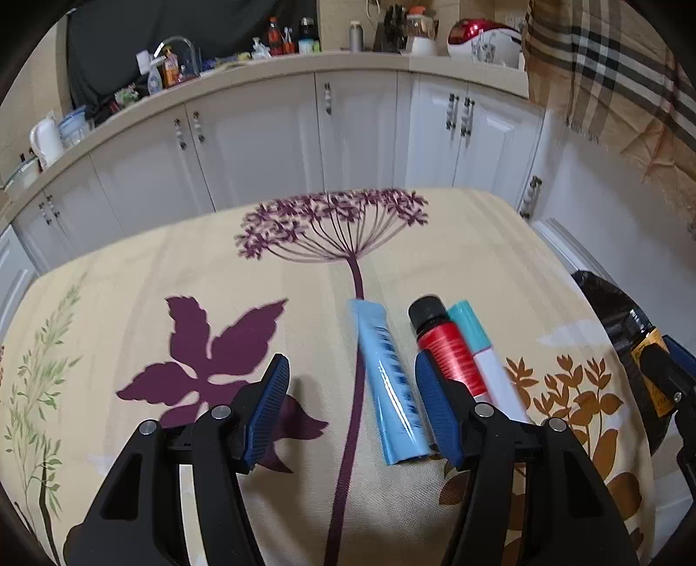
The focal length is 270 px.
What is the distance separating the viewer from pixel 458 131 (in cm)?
62.1

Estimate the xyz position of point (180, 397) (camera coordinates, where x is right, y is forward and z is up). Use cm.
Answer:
(-9.6, 11.8, -5.9)

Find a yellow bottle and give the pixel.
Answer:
(655, 338)

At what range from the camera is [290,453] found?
4.07 inches

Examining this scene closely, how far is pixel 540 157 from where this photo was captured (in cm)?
40.8

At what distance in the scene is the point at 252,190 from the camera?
905 mm

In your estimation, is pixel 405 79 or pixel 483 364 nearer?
pixel 483 364

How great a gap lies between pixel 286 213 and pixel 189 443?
0.20 m

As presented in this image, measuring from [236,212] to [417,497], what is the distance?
10.35 inches

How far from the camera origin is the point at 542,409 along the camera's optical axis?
10.6 cm

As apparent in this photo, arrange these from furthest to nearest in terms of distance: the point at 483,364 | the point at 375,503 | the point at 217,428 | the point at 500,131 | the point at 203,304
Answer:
1. the point at 500,131
2. the point at 203,304
3. the point at 483,364
4. the point at 375,503
5. the point at 217,428

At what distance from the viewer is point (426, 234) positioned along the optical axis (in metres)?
0.20

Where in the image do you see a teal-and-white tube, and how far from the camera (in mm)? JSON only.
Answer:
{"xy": [480, 348], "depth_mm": 122}

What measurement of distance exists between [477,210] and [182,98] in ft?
2.94

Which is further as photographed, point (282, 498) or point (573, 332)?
point (573, 332)

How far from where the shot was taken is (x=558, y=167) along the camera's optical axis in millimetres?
373

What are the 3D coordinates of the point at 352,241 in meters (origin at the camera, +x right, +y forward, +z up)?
(0.001, 0.196, 0.037)

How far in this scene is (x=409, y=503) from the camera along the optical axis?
87 millimetres

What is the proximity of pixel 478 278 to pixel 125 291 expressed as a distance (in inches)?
11.25
